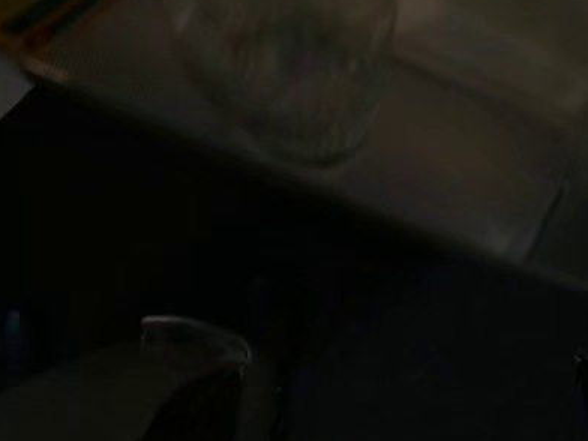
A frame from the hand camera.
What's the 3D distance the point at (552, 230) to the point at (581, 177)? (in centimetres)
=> 2.7 cm
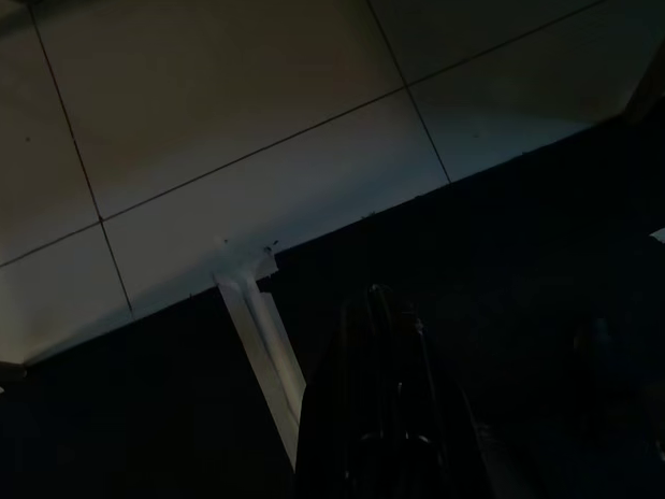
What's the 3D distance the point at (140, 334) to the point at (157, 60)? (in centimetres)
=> 47.6 cm
